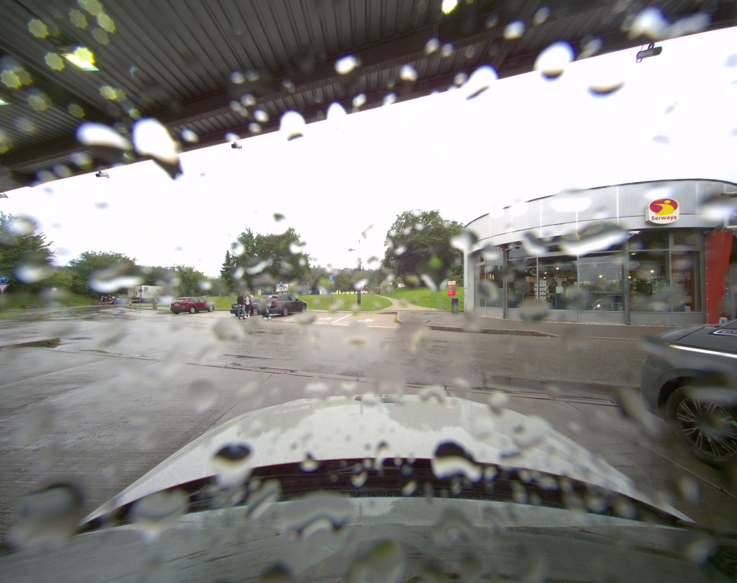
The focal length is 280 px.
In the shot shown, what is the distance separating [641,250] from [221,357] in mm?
15165

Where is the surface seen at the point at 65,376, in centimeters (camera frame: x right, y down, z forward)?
(-576, 158, 537)

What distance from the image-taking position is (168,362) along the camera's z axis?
6.30 metres

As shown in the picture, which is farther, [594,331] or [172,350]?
[594,331]

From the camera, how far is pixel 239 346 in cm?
819

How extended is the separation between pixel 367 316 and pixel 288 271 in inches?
1555

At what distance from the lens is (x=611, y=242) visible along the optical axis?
12.9 metres

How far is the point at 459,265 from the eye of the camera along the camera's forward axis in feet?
133

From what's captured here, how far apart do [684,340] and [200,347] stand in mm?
9818

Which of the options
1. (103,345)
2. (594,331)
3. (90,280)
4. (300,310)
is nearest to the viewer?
(103,345)

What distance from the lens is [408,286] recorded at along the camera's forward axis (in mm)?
53649

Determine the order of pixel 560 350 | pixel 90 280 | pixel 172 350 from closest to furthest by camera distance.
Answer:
pixel 560 350 < pixel 172 350 < pixel 90 280

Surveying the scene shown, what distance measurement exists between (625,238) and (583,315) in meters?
3.35

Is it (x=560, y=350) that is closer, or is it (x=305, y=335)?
(x=560, y=350)

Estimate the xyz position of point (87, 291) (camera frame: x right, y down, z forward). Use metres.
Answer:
(-54.45, 0.02, 54.55)

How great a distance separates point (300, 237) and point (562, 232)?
50.3 meters

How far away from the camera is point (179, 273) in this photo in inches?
2737

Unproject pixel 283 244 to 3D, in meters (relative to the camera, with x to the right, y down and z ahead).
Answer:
(-15.43, -8.50, 50.58)

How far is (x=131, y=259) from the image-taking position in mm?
74483

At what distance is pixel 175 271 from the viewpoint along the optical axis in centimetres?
6986

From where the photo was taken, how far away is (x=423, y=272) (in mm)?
45355

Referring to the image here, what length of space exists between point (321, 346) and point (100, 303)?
6496cm

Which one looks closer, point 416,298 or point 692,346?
point 692,346
